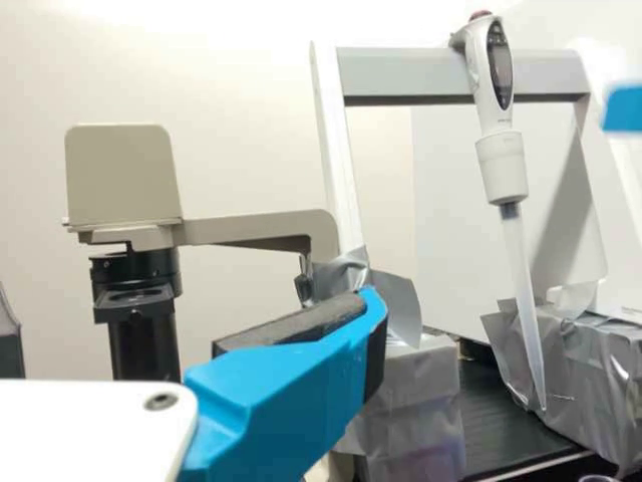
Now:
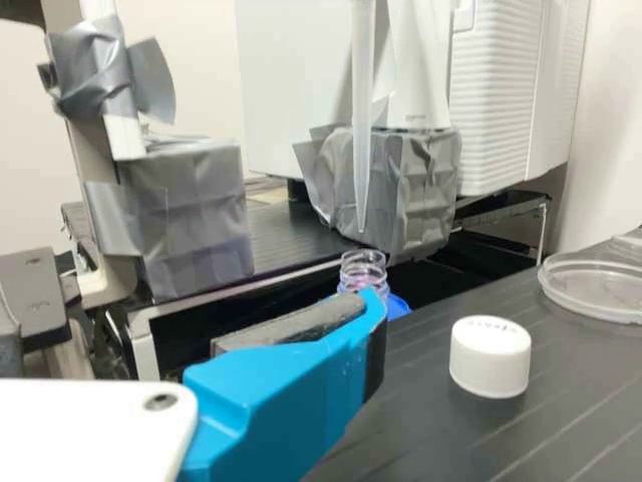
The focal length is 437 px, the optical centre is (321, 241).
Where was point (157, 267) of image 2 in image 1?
[378, 467]
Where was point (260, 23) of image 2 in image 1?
[440, 196]
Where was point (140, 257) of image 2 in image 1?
[364, 457]
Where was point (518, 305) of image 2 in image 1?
out of view
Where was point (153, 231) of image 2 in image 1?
[377, 432]
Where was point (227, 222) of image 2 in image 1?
[442, 423]
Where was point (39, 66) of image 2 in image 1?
[296, 281]
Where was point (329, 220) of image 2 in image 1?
[526, 402]
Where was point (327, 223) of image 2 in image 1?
[522, 404]
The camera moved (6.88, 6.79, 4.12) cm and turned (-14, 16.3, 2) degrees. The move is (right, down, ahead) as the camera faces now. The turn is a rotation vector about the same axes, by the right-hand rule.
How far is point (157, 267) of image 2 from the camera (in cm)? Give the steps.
Match in image 1: (378, 467)
Lens distortion: small
Corrected for the turn = (378, 467) rotated by (14, -16.3, -2) degrees = (258, 345)
Parallax in x = 258 − 157 = 101 px
Pixels from centre = 258 − 321 = -63 px
Depth = (focal length × move right − pixels from centre × move ahead) ÷ parallax = (437 × 6.88 − (-63) × 4.12) ÷ 101 = (3006.56 − (-259.56)) ÷ 101 = 3266.12 ÷ 101 = 32.3 cm
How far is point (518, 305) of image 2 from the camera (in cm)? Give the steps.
Match in image 1: out of view, so can't triangulate
Estimated depth ≈ 32.2 cm
